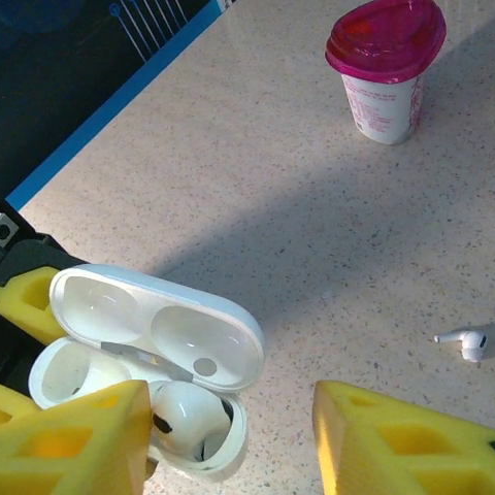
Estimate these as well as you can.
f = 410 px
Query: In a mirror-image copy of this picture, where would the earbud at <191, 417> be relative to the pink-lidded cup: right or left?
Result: right
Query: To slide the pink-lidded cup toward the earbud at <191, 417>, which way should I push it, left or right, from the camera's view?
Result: left
